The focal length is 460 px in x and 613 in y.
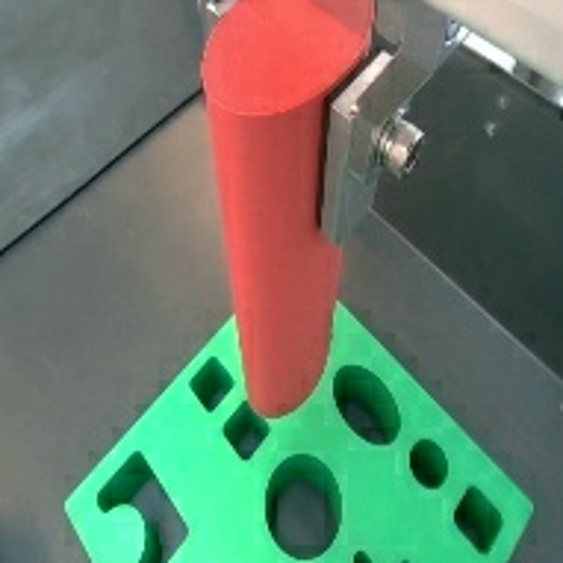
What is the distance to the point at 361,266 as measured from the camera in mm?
463

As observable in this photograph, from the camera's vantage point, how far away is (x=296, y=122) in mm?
106

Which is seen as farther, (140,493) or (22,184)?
(22,184)

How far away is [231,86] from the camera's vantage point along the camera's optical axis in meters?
0.107

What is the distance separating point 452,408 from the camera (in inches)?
15.81

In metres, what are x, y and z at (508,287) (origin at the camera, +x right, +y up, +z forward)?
(0.203, -0.004, 0.415)

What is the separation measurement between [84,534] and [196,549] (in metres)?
0.078

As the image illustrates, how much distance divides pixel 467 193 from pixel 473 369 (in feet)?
0.389

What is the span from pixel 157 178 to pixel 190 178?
3.7 centimetres

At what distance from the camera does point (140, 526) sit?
1.038 feet

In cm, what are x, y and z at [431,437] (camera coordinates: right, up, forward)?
(10.9, -8.5, 34.0)

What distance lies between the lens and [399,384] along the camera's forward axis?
0.357m

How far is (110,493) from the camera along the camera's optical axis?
0.339m

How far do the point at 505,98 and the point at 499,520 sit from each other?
23.6 centimetres

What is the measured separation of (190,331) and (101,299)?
9.5 centimetres

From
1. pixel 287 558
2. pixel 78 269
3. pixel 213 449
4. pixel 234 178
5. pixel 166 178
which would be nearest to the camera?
pixel 234 178

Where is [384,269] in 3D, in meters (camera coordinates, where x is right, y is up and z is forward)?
(0.102, 0.009, 0.461)

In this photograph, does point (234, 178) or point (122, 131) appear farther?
point (122, 131)

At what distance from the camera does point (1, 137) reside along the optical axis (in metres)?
0.462

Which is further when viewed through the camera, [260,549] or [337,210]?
[260,549]

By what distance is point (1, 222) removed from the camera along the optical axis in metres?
0.482

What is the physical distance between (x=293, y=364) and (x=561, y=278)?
29.7 cm

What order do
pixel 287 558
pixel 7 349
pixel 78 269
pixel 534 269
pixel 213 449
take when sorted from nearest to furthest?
1. pixel 287 558
2. pixel 213 449
3. pixel 534 269
4. pixel 7 349
5. pixel 78 269
